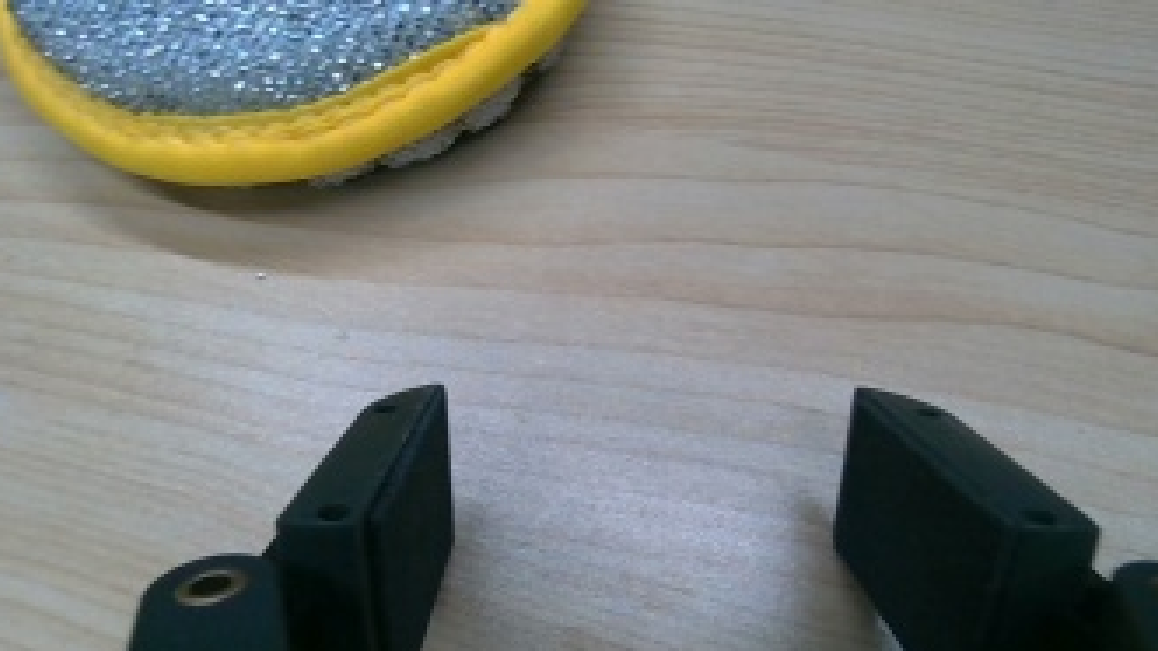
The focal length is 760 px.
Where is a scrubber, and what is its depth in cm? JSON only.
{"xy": [211, 92], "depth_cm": 12.0}
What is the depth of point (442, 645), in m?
0.103
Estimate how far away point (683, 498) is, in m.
0.113
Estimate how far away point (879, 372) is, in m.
0.123
